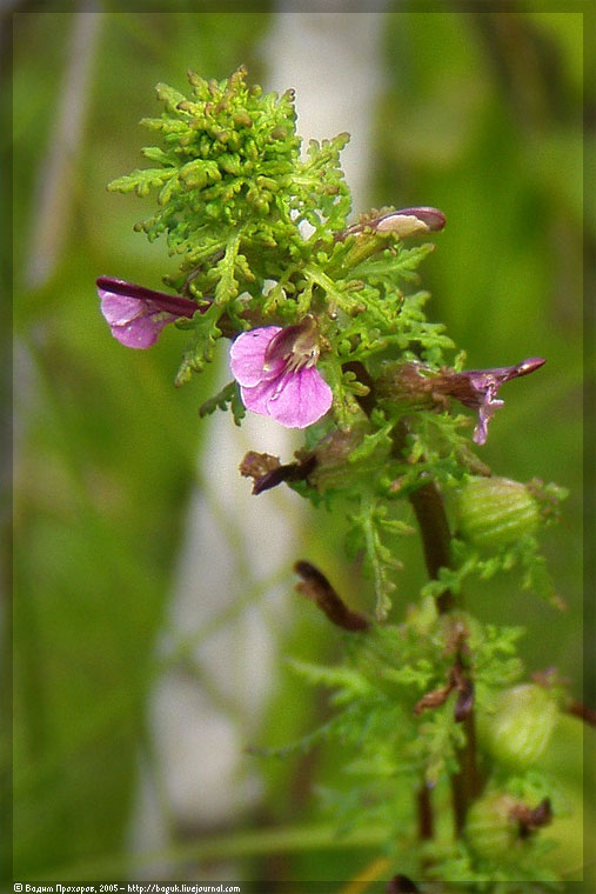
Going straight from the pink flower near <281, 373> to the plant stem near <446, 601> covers 4 centimeters.
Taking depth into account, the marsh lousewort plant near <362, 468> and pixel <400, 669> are 3 centimeters apart.
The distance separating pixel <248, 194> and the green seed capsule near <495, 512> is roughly 5 centimeters.
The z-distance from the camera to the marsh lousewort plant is 17 centimeters.
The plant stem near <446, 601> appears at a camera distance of 18 centimeters.
